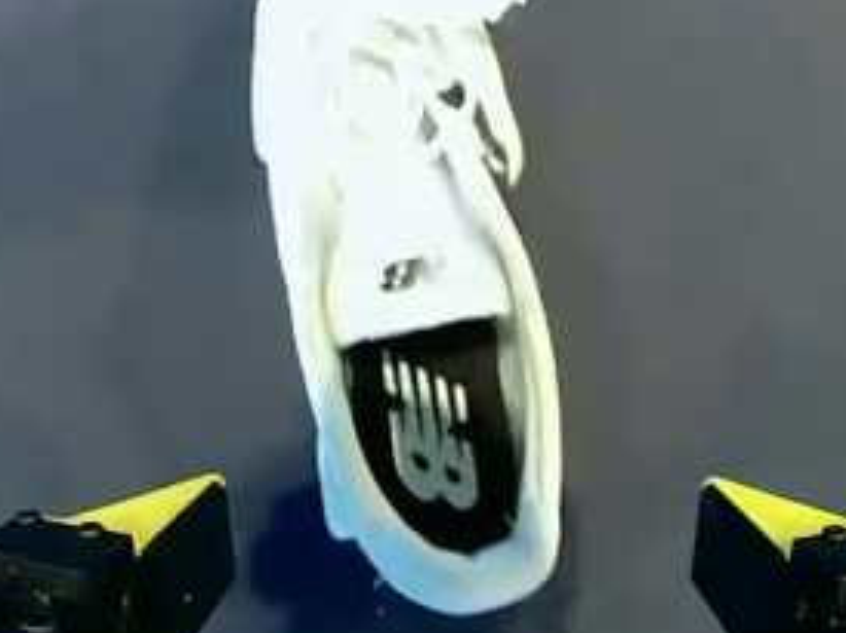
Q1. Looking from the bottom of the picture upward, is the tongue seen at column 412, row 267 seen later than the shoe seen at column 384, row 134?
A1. no

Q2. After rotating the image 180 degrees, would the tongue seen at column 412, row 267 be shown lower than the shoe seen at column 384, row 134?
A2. no

